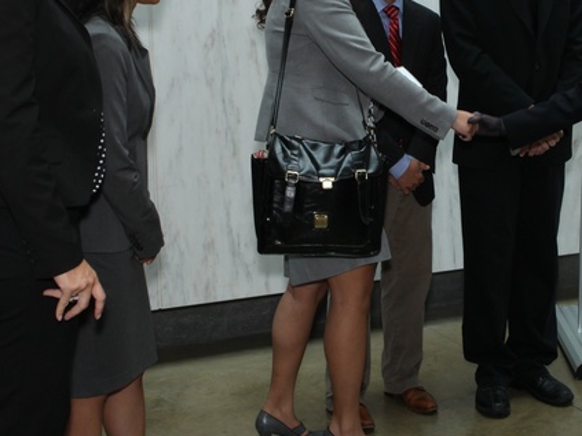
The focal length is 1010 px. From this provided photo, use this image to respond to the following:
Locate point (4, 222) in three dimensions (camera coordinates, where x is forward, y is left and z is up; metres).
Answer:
(2.03, 0.55, 0.00)

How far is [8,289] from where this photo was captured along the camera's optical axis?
205cm

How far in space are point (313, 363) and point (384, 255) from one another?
1.23 m

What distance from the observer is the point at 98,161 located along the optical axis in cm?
221

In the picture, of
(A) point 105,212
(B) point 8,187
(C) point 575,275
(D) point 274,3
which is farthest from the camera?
(C) point 575,275

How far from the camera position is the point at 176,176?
4700 mm

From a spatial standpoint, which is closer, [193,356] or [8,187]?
[8,187]

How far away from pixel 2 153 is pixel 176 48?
9.00 ft

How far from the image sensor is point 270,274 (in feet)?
16.1

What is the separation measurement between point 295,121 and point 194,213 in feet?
5.85

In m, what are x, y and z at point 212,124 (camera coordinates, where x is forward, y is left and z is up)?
(4.73, 0.36, 0.44)

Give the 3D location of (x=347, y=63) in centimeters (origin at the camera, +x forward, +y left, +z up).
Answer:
(296, -17, 46)

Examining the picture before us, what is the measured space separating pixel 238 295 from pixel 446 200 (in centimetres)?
117

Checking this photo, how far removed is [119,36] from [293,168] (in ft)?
2.18

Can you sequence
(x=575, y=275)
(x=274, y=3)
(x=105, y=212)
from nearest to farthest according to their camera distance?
(x=105, y=212) → (x=274, y=3) → (x=575, y=275)

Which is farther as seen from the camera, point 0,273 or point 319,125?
point 319,125

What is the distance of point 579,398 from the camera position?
388 cm

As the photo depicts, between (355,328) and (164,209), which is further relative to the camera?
(164,209)

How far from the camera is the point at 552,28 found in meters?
3.67

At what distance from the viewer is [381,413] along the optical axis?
3858 millimetres

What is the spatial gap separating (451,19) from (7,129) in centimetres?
218

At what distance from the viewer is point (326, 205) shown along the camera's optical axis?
2965 millimetres

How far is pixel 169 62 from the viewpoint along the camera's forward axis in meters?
4.61
